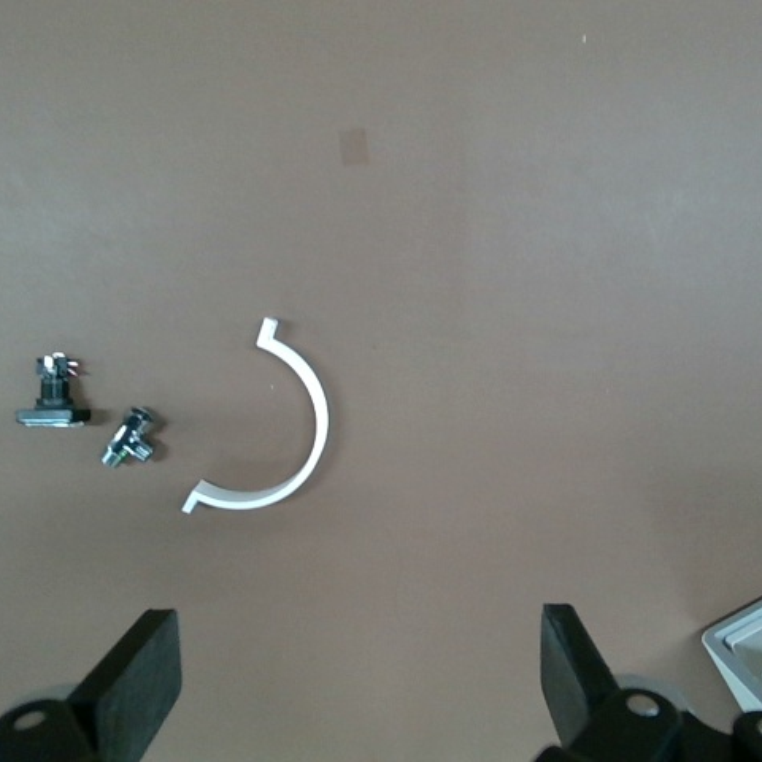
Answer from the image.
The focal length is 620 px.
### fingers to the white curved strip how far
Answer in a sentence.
The distance separating the white curved strip from the fingertips is 43.5 centimetres.

